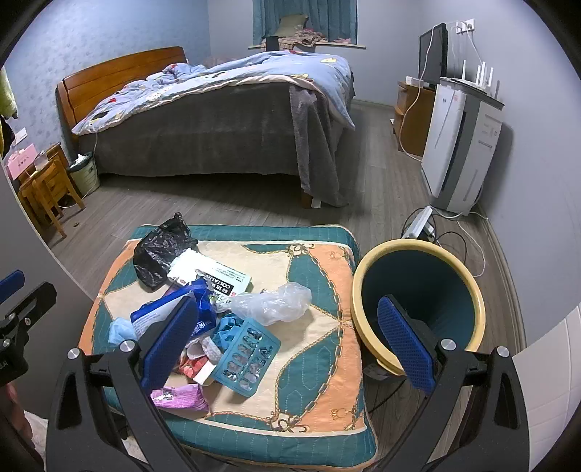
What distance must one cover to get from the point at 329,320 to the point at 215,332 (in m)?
0.163

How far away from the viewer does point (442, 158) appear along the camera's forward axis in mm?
781

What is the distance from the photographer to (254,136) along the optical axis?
29.09 inches

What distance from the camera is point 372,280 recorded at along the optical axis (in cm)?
39.2

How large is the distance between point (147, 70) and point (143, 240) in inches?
99.09

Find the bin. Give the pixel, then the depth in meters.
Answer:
[417,302], 0.439 meters

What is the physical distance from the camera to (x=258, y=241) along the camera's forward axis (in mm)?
430

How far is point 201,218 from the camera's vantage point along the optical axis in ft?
2.843

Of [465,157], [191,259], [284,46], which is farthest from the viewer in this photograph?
[284,46]

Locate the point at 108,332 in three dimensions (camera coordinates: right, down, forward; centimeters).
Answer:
(-33.2, 17.7, 28.5)

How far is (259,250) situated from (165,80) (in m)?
2.037

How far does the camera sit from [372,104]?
2512 mm

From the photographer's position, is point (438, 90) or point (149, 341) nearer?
point (149, 341)

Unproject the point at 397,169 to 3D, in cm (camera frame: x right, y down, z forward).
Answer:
(64.0, -39.3, 114.3)

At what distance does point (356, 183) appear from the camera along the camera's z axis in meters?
1.023

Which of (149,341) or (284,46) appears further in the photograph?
(284,46)

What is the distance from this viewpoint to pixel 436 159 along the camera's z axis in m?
0.851

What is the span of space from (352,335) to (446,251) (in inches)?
9.98
